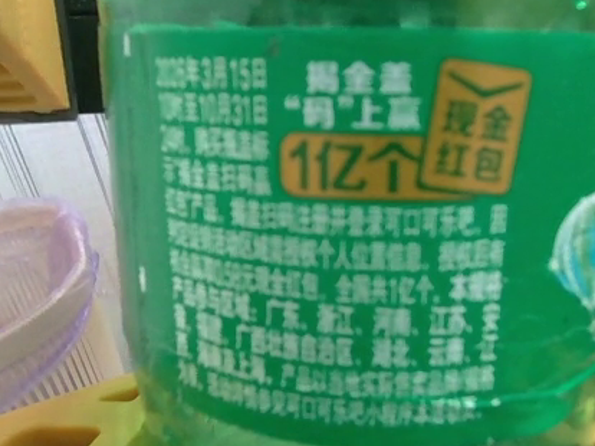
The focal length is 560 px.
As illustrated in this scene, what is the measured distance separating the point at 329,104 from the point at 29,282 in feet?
1.84

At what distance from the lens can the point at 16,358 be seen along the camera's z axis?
34.7 centimetres

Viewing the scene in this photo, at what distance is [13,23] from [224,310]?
5.7cm

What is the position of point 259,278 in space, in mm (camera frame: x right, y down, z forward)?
(-3, 5, 50)

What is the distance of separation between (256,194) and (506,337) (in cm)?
2.6

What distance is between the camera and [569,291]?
0.05 m

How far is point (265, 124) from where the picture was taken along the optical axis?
0.05m

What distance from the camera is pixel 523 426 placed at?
0.05m

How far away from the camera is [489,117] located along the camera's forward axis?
0.146 feet

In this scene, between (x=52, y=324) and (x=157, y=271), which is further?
(x=52, y=324)

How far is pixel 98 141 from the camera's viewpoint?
682 millimetres

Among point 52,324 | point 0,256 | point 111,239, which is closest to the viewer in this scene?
point 52,324

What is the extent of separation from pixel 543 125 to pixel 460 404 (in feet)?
0.09

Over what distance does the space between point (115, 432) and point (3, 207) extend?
51.5 centimetres

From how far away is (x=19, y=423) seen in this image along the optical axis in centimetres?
7.7

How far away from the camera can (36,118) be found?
0.407 feet

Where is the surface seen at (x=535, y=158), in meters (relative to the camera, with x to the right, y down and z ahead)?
(0.020, -0.005, 0.046)

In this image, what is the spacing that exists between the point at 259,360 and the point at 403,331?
0.01 metres

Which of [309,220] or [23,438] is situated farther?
[23,438]

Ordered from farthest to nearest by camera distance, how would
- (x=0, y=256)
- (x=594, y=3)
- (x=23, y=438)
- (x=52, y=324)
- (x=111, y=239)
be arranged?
(x=111, y=239) → (x=0, y=256) → (x=52, y=324) → (x=23, y=438) → (x=594, y=3)

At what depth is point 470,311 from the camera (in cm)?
4.9

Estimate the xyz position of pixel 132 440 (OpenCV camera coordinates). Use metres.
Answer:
(-0.020, 0.027, 0.073)

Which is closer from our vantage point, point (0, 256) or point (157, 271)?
point (157, 271)
